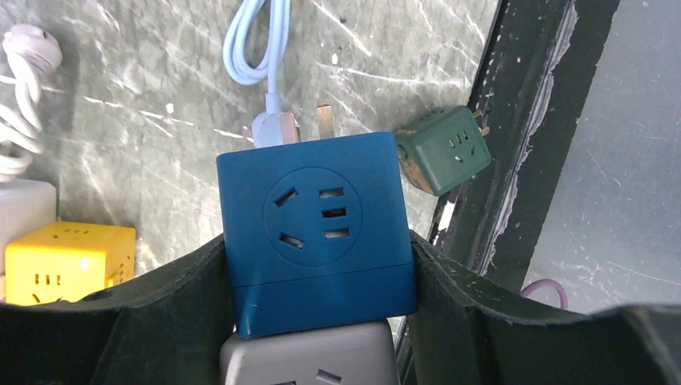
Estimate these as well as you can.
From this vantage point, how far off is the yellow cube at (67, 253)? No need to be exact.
around 23 cm
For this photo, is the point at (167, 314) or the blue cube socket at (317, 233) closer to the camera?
the point at (167, 314)
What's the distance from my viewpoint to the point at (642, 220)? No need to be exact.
around 40 cm
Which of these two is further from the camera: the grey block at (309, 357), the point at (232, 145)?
the point at (232, 145)
